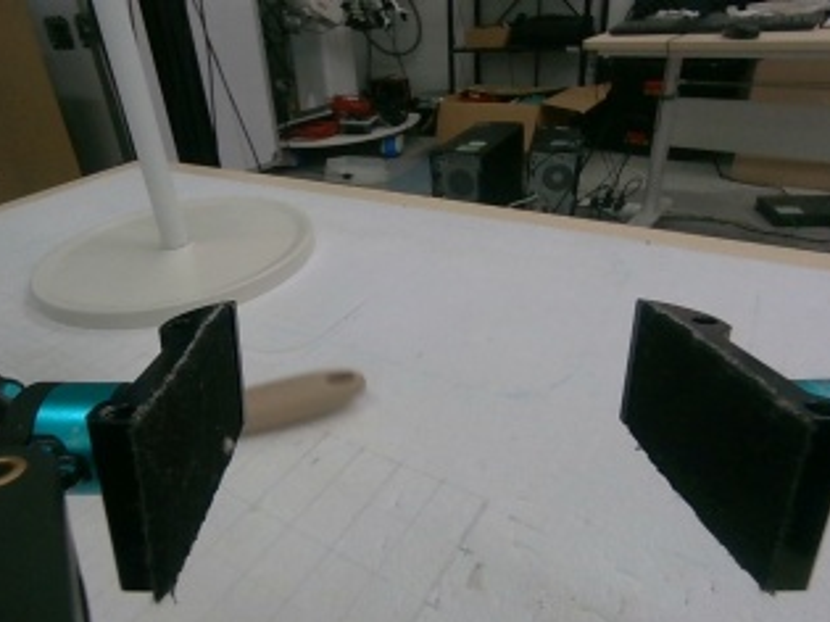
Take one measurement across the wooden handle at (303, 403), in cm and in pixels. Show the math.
Real size ≈ 1.9 cm
Opposite edges: (297, 378), (307, 419)
Size in pixels = sqrt((307 - 297)^2 + (419 - 378)^2) = 42 px
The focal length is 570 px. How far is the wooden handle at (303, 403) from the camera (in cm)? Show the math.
Distance from the camera = focal length * real size / size in pixels = 570 * 1.9 / 42 = 25.8 cm
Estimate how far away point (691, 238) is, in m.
0.393
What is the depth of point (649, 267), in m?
0.360
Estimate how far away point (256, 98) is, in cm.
251.9
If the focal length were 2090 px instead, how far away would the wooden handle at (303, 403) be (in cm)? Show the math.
Distance from the camera = focal length * real size / size in pixels = 2090 * 1.9 / 42 = 94.5 cm
